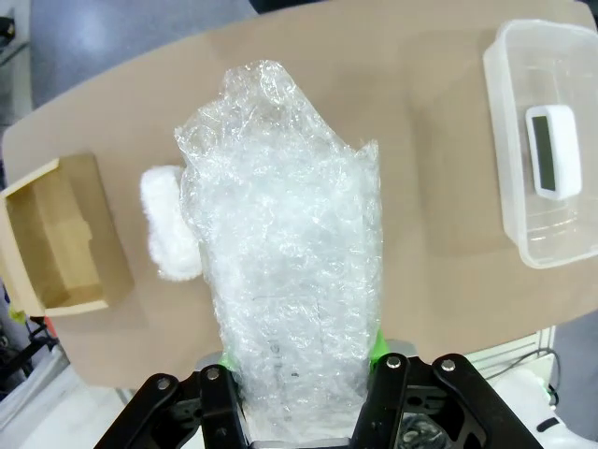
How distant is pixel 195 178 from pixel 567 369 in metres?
2.286

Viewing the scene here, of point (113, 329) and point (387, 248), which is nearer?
point (387, 248)

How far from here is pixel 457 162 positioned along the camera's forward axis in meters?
0.455

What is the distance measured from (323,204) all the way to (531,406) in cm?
78.4

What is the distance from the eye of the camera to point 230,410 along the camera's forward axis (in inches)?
3.58

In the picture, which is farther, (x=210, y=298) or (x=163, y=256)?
(x=210, y=298)

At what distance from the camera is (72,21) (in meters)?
1.232

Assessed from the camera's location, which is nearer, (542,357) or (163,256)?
(163,256)

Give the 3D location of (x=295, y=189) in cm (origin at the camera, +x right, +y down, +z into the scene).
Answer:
(-0.2, -1.2, 10.1)

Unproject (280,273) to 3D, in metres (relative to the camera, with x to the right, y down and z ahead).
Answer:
(-0.007, 0.014, 0.107)

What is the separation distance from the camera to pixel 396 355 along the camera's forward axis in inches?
4.48

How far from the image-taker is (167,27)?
4.049 feet

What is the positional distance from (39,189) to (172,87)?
1.112 ft

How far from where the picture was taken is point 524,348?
26.34 inches

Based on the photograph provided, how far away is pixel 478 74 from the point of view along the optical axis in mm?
418

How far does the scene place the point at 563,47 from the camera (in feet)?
1.095

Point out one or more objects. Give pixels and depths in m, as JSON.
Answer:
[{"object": "bin", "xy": [505, 140], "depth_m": 0.393}, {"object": "open cardboard box", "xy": [56, 238], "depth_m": 0.531}]

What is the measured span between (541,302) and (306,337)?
0.582 meters
